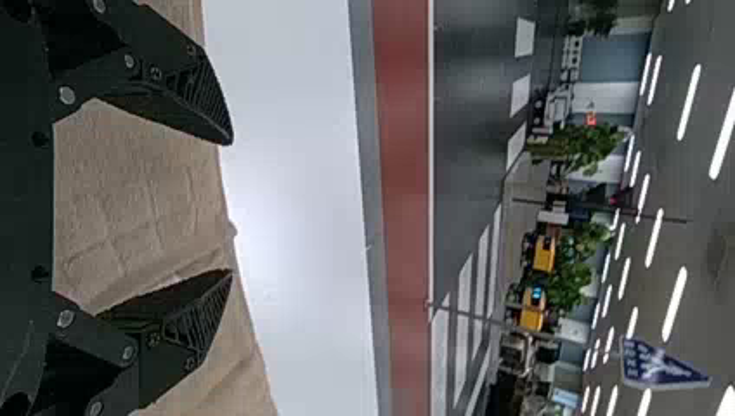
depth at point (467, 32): 12.1 feet.
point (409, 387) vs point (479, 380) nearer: Point (409, 387).
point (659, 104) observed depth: 30.1 feet.
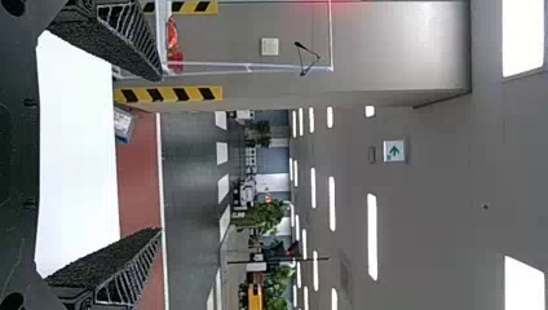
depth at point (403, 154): 10.2 feet.
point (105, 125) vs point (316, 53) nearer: Point (105, 125).
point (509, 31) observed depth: 5.9 feet.
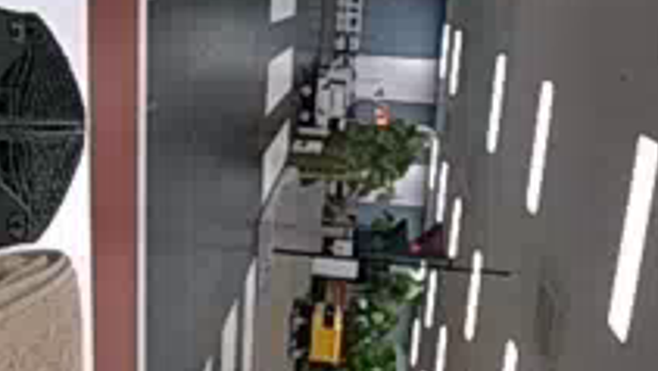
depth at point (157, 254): 12.5 feet.
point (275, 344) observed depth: 29.3 feet.
